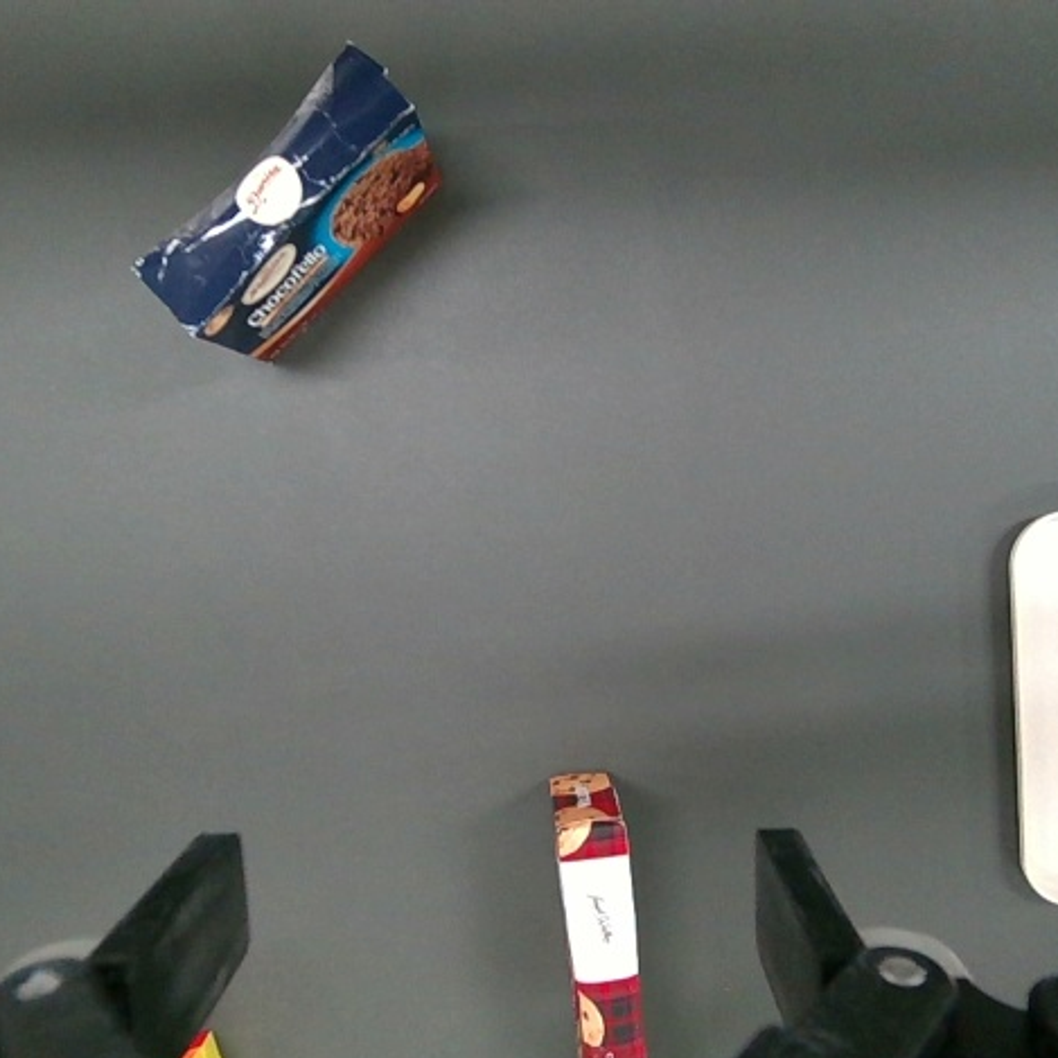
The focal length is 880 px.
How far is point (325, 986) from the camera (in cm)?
59.0
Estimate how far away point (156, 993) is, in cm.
11.7
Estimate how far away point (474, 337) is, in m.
0.542
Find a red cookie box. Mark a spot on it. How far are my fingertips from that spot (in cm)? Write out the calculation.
Where the fingertips would meet: at (492, 833), depth ≈ 16.3 cm
Red cookie box: at (596, 937), depth ≈ 50.8 cm
Ahead = object depth - fingertip depth = 50.8 - 16.3 = 34.5 cm
Right of the fingertips ≈ 3.5 cm
Down from the fingertips ≈ 17.1 cm
Total distance = √(ahead² + right² + down²) = √(34.5² + 3.5² + 17.1²) = 38.7 cm
